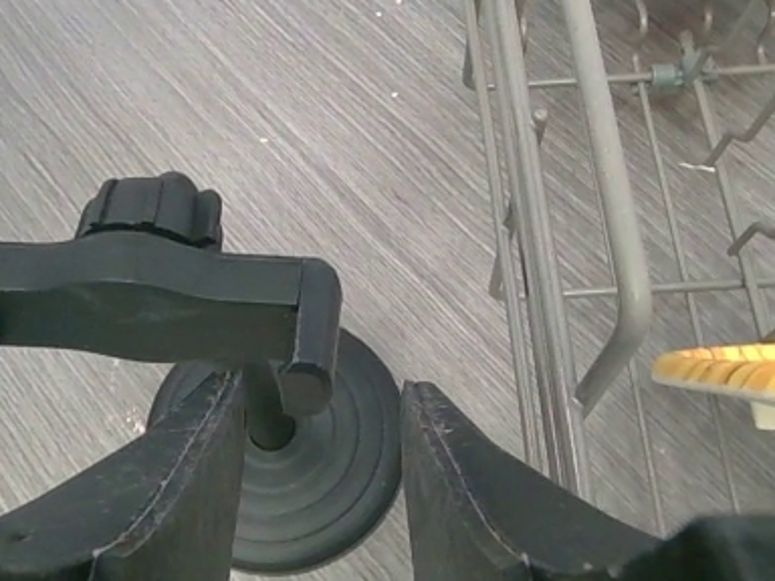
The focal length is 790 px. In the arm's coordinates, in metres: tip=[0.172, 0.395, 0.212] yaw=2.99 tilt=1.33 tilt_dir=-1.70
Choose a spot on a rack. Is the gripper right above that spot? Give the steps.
Rack: at (679, 206)
Going straight down, the gripper lands at: (319, 400)
Offset right in the picture ≈ 0.151 m
Offset up in the picture ≈ 0.157 m
Picture right, in the arm's axes = (cos(yaw), sin(yaw)) = (cos(2.99), sin(2.99)) = (-0.989, 0.151)
Picture up, in the arm's axes = (-sin(yaw), cos(yaw)) = (-0.151, -0.989)
Move = offset right × picture right + offset up × picture up = 0.151 × (-0.989, 0.151) + 0.157 × (-0.151, -0.989) = (-0.173, -0.132) m
Goal = tip + move = (0.172, 0.395) + (-0.173, -0.132) = (-0.001, 0.263) m
Distance to move = √((-0.173)² + (-0.132)²) = 0.218 m
Lined up (within 0.02 m)? 0.218 ≥ 0.02, so no
